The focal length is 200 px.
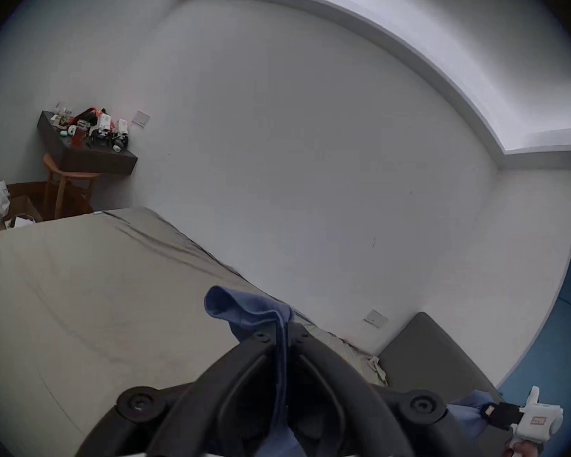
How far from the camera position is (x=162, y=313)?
1.876ft

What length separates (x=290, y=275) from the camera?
1.156 meters

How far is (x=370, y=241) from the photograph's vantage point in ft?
3.613

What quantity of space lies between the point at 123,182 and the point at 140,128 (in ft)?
1.365

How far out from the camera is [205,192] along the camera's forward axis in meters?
1.112

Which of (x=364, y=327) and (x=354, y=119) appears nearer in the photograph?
(x=354, y=119)

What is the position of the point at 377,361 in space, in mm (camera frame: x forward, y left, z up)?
(1098, -663, -940)

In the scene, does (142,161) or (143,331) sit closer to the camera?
(143,331)

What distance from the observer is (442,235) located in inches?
41.83

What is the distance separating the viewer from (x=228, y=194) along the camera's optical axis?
110.6cm

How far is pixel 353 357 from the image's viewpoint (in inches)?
41.13

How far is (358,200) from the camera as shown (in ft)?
3.522

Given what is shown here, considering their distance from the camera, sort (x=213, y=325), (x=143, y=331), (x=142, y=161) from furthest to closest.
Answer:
1. (x=142, y=161)
2. (x=213, y=325)
3. (x=143, y=331)

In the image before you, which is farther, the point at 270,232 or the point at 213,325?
the point at 270,232

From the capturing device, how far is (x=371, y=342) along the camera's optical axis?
1198mm

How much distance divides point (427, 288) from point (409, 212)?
1.876 ft

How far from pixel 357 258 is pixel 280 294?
517 mm

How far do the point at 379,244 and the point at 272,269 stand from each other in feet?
2.180

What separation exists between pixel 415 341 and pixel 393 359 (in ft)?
0.670

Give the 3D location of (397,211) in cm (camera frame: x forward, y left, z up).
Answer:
(106.6, -67.2, 10.8)

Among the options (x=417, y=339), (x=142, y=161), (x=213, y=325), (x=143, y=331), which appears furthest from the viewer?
(x=142, y=161)

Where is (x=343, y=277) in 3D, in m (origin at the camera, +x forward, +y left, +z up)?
(1.141, -0.350, -0.293)

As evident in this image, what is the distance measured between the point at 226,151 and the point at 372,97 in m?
0.951
